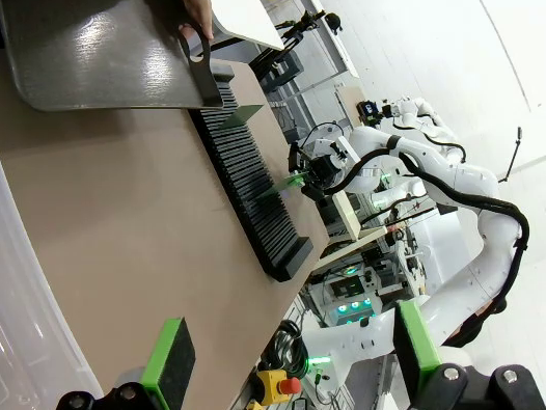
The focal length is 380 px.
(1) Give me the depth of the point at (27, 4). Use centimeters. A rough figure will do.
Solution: 32 cm
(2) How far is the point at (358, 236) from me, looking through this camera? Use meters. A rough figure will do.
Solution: 2.22 m
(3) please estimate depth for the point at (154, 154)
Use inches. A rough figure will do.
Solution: 23 in
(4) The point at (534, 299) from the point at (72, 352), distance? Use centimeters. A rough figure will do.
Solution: 394 cm
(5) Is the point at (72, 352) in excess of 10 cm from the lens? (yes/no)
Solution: yes
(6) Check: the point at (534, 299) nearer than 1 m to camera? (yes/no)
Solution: no
